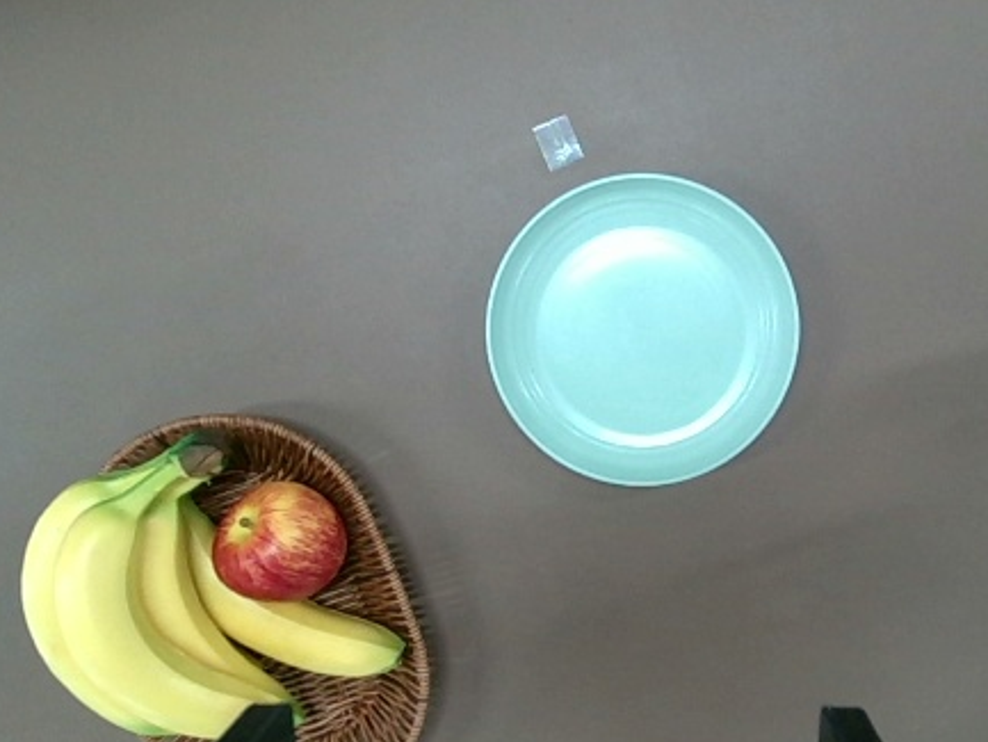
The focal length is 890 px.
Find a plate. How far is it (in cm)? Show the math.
Position in the image: (642, 302)
Opposite edges: (533, 219), (752, 439)
Size in pixels = sqrt((752 - 533)**2 + (439 - 219)**2) = 310 px
Physical size ~ 19.7 cm
Depth = focal length * physical size / size in pixels = 890 * 19.7 / 310 = 56.6 cm
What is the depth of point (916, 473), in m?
0.59
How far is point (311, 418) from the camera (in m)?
0.59
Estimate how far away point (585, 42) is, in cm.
56.3
